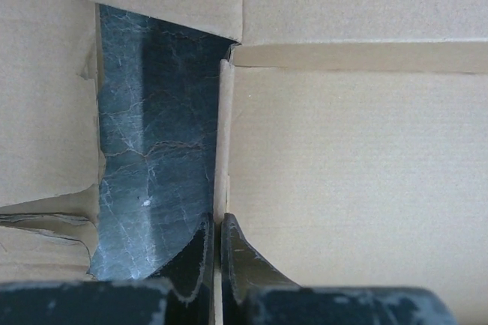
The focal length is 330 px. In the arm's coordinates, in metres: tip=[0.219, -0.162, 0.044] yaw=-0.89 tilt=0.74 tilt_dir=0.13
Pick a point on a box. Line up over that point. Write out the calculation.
Box: pixel (375, 171)
Spot straight below the gripper: (189, 197)
Gap right in the picture ≈ 0.111 m
Gap up in the picture ≈ 0.009 m
Picture right, in the arm's axes = (cos(yaw), sin(yaw)) = (cos(-0.89), sin(-0.89)) = (0.629, -0.777)
Picture up, in the arm's axes = (-sin(yaw), cos(yaw)) = (0.777, 0.629)
Move = gap right × picture right + gap up × picture up = 0.111 × (0.629, -0.777) + 0.009 × (0.777, 0.629) = (0.077, -0.081) m
Goal = tip + move = (0.219, -0.162) + (0.077, -0.081) = (0.296, -0.243) m
Distance to move = √(0.077² + (-0.081)²) = 0.112 m
Lined up to begin with (within 0.02 m)? 0.112 ≥ 0.02, so no
